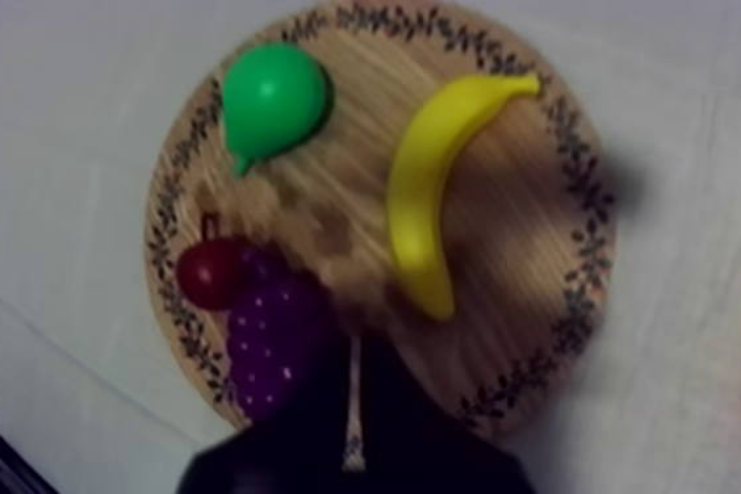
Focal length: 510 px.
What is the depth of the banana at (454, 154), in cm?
28.4
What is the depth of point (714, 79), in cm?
26.0
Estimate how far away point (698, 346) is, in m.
0.25
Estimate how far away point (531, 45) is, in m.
0.29
